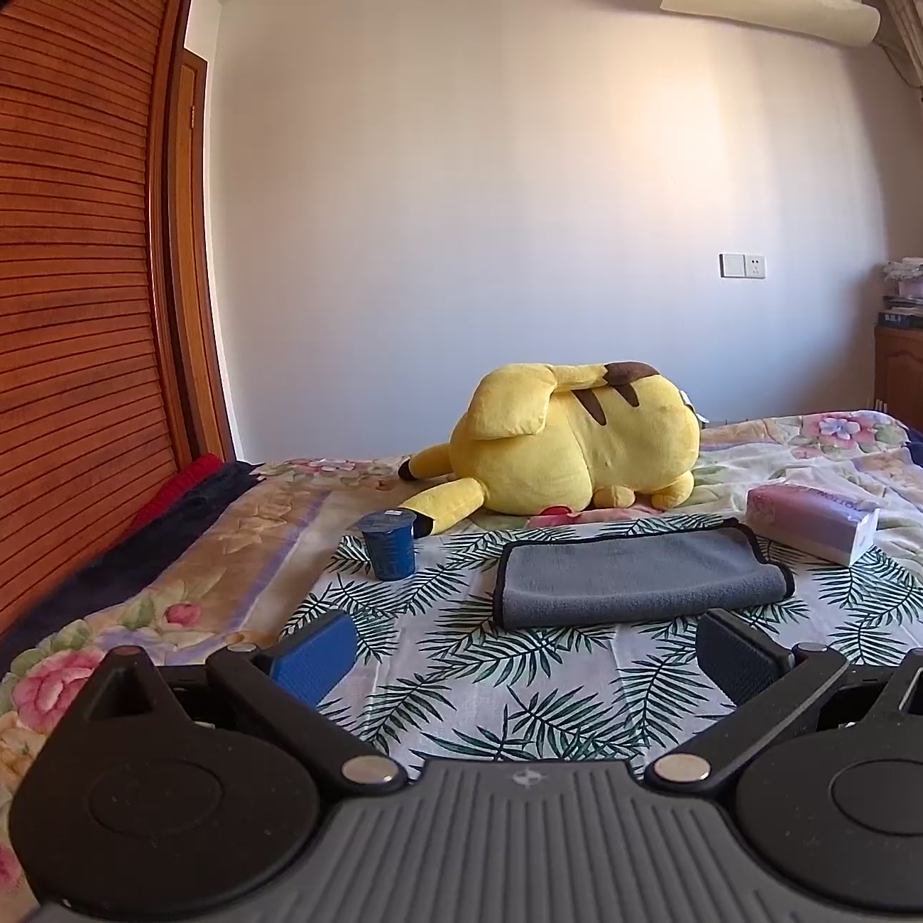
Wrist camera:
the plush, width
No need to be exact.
roughly 21 cm
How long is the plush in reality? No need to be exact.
It comes to about 38 cm.
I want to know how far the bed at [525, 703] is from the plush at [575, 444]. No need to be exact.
Looks like 45 cm.
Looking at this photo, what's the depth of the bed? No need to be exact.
It's roughly 38 cm from the lens.
